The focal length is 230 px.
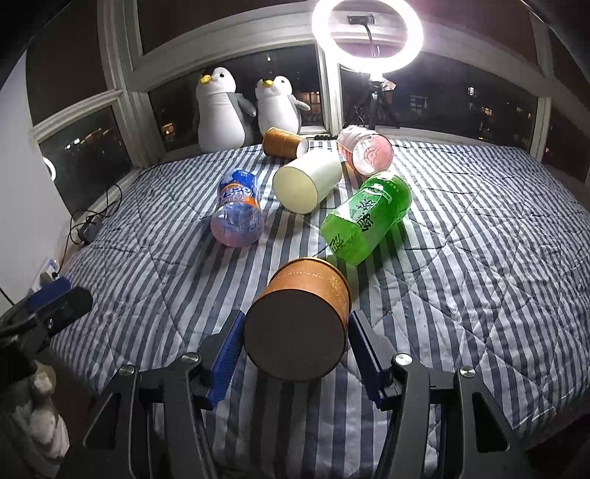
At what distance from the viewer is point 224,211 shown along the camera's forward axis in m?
0.257

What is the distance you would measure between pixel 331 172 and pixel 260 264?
171 mm

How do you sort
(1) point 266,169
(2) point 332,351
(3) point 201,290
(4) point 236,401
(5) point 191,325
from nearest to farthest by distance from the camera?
(2) point 332,351 → (4) point 236,401 → (5) point 191,325 → (3) point 201,290 → (1) point 266,169

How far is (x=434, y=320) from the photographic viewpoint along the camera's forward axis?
0.182 metres

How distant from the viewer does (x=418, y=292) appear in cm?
20.8

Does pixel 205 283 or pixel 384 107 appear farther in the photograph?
pixel 384 107

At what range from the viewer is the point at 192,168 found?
1.808 ft

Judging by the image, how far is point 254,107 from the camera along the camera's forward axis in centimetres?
56.3

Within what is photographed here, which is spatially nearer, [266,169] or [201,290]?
[201,290]

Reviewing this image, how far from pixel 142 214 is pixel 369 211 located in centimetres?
46.2

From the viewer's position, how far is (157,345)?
0.648 feet

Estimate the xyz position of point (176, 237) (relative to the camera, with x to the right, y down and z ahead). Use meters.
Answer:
(-0.191, -0.028, 0.326)

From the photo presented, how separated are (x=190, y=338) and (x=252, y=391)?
0.085 m

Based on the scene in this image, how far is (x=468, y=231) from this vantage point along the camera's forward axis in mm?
258

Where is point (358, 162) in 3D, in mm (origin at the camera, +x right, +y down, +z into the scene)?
(108, -161, 364)

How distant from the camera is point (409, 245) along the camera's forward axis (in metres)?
0.257

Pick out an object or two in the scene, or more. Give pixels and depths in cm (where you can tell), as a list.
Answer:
- green bottle (366,217): 21.4 cm
- brown paper cup (300,316): 9.4 cm
- pink bottle (365,149): 35.0 cm
- orange-and-blue bottle (238,214): 26.3 cm
- ring light (366,34)
- cream cup (308,179): 28.5 cm

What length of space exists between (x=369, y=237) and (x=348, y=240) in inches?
0.85
